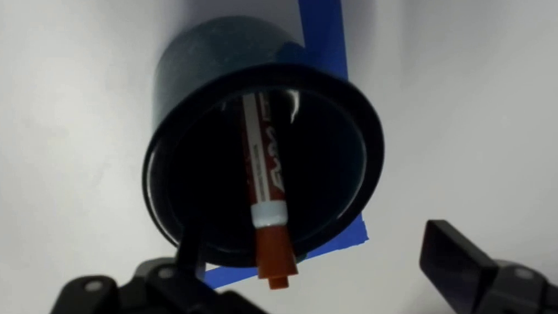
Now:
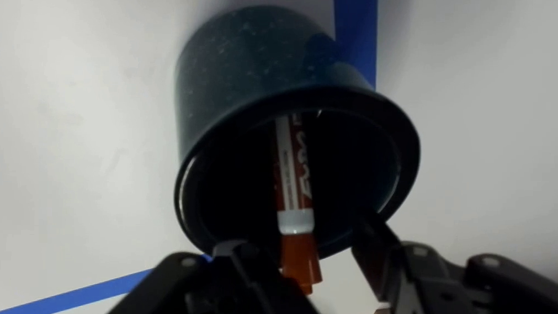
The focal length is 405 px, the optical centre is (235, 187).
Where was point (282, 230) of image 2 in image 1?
[256, 224]
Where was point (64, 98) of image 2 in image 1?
[51, 111]
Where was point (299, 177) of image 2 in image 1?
[270, 170]
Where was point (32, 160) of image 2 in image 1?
[22, 174]
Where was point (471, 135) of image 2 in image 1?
[452, 139]
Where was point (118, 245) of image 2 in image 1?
[109, 263]
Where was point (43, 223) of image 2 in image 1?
[33, 241]
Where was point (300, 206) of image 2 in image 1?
[272, 198]
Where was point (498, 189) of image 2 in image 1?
[488, 195]
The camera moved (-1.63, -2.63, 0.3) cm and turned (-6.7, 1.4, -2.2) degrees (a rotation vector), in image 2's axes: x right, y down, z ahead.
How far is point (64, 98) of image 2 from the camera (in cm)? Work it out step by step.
Match in image 1: (51, 111)
Lens distortion: small
Corrected for the turn = (51, 111) rotated by (6.7, -1.4, 2.2) degrees = (37, 52)
Disparity in y = 52 − 98 = -46 px
Pixels from centre = 52 − 187 = -135 px
Depth = (focal length × move down − pixels from centre × move ahead) ÷ disparity = (405 × (-2.63) − (-135) × 0.3) ÷ (-46) = (-1065.15 − (-40.5)) ÷ (-46) = -1024.65 ÷ (-46) = 22.3 cm
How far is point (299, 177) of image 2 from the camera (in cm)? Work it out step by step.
Match in image 1: (270, 170)
Lens distortion: small
Corrected for the turn = (270, 170) rotated by (6.7, -1.4, 2.2) degrees = (262, 123)
Disparity in y = 123 − 177 = -54 px
Pixels from centre = 123 − 187 = -64 px
Depth = (focal length × move down − pixels from centre × move ahead) ÷ disparity = (405 × (-2.63) − (-64) × 0.3) ÷ (-54) = (-1065.15 − (-19.2)) ÷ (-54) = -1045.95 ÷ (-54) = 19.4 cm
